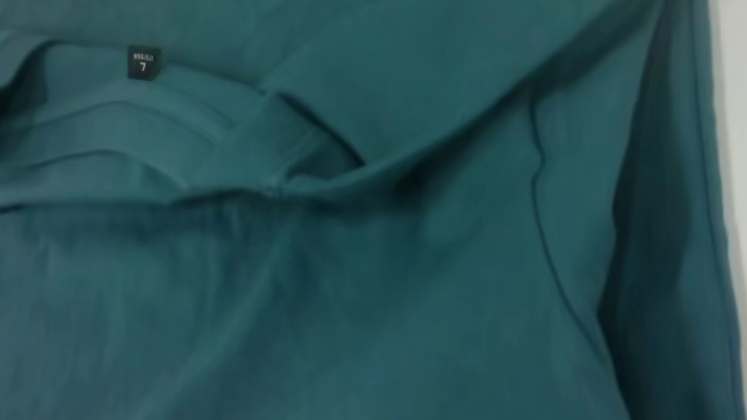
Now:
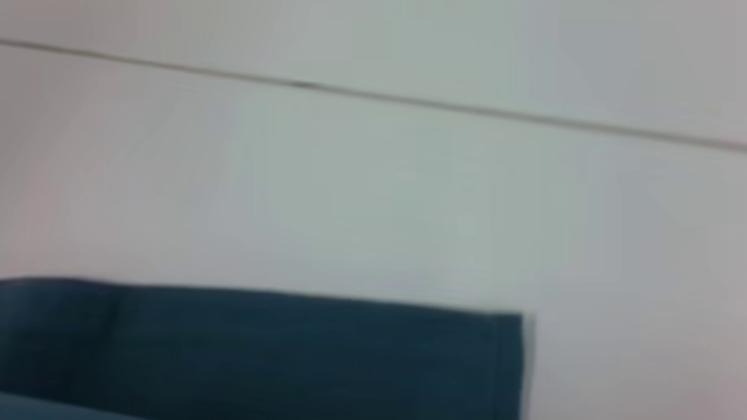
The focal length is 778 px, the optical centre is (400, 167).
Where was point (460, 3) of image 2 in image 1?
out of view
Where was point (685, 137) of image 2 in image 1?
out of view
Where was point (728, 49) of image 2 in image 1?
out of view
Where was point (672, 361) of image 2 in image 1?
out of view
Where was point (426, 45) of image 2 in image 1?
out of view
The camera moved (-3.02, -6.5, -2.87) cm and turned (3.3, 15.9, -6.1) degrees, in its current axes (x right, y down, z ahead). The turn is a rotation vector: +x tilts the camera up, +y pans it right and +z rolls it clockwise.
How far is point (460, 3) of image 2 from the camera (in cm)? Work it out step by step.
Same point in image 1: out of view, so can't triangulate
Depth by eye ≈ 40.2 cm
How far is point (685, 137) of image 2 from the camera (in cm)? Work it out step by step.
Same point in image 1: out of view, so can't triangulate
Depth by eye ≈ 34.9 cm
